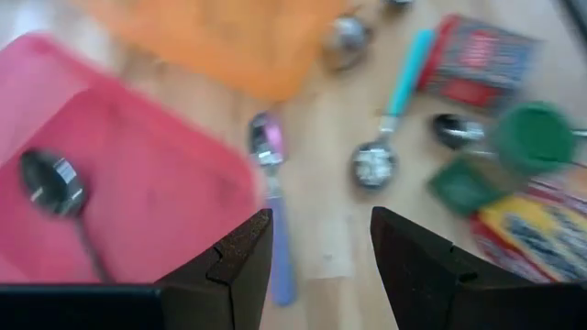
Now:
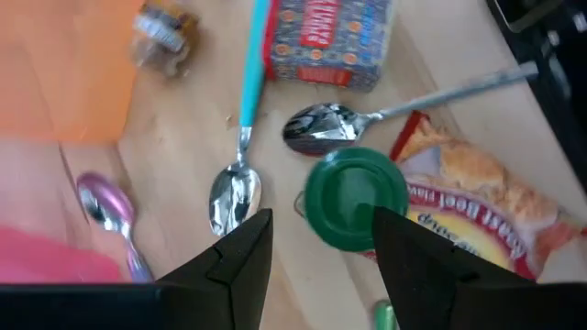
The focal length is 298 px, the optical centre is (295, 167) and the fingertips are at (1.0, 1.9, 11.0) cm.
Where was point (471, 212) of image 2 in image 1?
out of view
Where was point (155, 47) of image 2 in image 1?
[344, 42]
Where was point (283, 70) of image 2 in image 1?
[436, 80]
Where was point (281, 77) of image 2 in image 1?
[428, 88]
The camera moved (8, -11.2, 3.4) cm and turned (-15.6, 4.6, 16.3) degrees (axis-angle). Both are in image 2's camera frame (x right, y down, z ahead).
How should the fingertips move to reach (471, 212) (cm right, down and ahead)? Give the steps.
Match in image 1: out of view, so can't triangulate
Depth: about 18.6 cm
Right of the camera = (x - centre x) * depth / focal length = (471 - 295) * 18.6 / 298 = 11.0 cm
Down from the camera = (y - centre y) * depth / focal length = (212 - 167) * 18.6 / 298 = 2.8 cm
From the fingertips = (right, down, depth) - fingertips = (11.0, 2.8, 18.6) - (1.0, 1.9, 11.0) = (10.0, 0.9, 7.6) cm
Between the fingers? no
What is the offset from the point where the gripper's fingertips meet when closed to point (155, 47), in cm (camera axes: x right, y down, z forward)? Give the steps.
Match in image 1: (344, 42)
Lens distortion: small
Corrected for the turn = (344, 42) rotated by (15.6, -4.6, -16.3) degrees = (270, -74)
Shift in y = -74 - 47 = -121 px
Pixels from centre = -74 - 167 = -241 px
Depth = (focal length * move down - pixels from centre * move ahead) / shift = (298 * (-11.2) - (-241) * 3.4) / (-121) = (-3337.6 - (-819.4)) / (-121) = -2518.2 / (-121) = 20.8 cm
Right of the camera: about -9.9 cm
Down from the camera: about -8.5 cm
From the fingertips = (right, down, depth) - fingertips = (-9.9, -8.5, 20.8) - (1.0, 1.9, 11.0) = (-10.9, -10.4, 9.8) cm
Between the fingers? no
